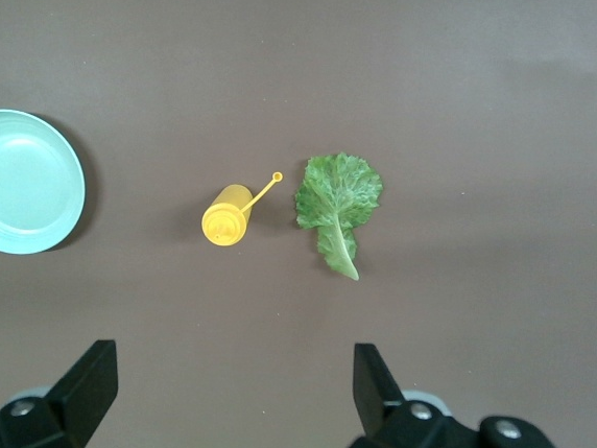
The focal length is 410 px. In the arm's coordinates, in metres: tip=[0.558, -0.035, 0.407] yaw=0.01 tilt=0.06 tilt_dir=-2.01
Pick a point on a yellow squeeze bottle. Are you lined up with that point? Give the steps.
Yellow squeeze bottle: at (227, 216)
Where the gripper would land: (262, 197)
Offset right in the picture ≈ -0.034 m
Offset up in the picture ≈ 0.004 m
Picture right, in the arm's axes = (cos(yaw), sin(yaw)) = (cos(0.01), sin(0.01)) = (1.000, 0.010)
Picture up, in the arm's axes = (-sin(yaw), cos(yaw)) = (-0.010, 1.000)
Move = offset right × picture right + offset up × picture up = -0.034 × (1.000, 0.010) + 0.004 × (-0.010, 1.000) = (-0.034, 0.004) m
Goal = tip + move = (0.558, -0.035) + (-0.034, 0.004) = (0.524, -0.031) m
Distance to move = √((-0.034)² + 0.004²) = 0.034 m
Lined up (within 0.02 m)? 0.034 ≥ 0.02, so no
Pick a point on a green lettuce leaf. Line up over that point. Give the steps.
Green lettuce leaf: at (340, 188)
Where the gripper would land: (262, 197)
Offset right in the picture ≈ 0.105 m
Offset up in the picture ≈ 0.015 m
Picture right, in the arm's axes = (cos(yaw), sin(yaw)) = (cos(0.01), sin(0.01)) = (1.000, 0.010)
Picture up, in the arm's axes = (-sin(yaw), cos(yaw)) = (-0.010, 1.000)
Move = offset right × picture right + offset up × picture up = 0.105 × (1.000, 0.010) + 0.015 × (-0.010, 1.000) = (0.105, 0.016) m
Goal = tip + move = (0.558, -0.035) + (0.105, 0.016) = (0.663, -0.019) m
Distance to move = √(0.105² + 0.016²) = 0.106 m
Already lined up (within 0.02 m)? 0.106 ≥ 0.02, so no
